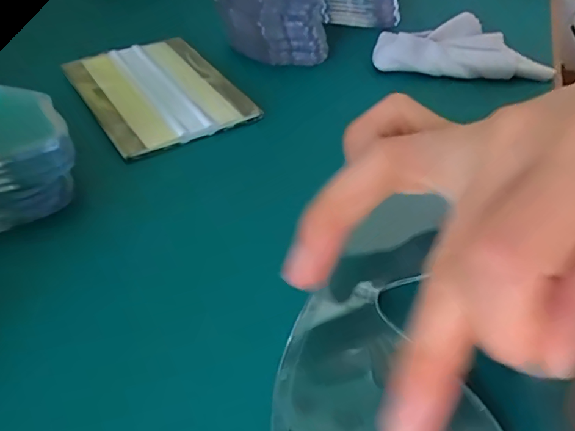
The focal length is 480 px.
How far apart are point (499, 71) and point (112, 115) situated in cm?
22.4

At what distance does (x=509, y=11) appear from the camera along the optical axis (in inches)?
19.18

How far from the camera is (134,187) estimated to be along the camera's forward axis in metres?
0.235

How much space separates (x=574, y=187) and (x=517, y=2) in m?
0.454

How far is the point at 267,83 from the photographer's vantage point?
1.013 ft

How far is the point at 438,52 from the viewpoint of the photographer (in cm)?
28.8

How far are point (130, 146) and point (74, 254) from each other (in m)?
0.062

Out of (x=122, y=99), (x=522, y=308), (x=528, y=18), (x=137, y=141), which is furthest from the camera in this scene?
(x=528, y=18)

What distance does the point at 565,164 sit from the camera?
0.121 metres

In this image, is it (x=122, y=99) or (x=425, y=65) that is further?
(x=425, y=65)

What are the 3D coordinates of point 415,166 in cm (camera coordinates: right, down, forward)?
(3.9, -1.5, 14.8)

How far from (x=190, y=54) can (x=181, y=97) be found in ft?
0.182

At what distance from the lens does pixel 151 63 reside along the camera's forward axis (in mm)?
281

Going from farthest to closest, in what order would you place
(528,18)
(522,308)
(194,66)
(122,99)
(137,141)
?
(528,18) > (194,66) > (122,99) > (137,141) > (522,308)

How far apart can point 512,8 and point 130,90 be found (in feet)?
1.359

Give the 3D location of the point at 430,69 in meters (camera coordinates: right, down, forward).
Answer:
(0.087, -0.088, 0.292)

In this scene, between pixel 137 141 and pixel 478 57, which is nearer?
pixel 137 141

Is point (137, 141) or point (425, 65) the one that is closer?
point (137, 141)

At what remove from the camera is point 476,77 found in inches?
11.58

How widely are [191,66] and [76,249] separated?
0.121m

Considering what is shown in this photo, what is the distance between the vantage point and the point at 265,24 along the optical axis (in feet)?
0.911

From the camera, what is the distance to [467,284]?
0.124 m

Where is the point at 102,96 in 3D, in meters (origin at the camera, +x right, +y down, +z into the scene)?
(-0.099, -0.063, 0.256)
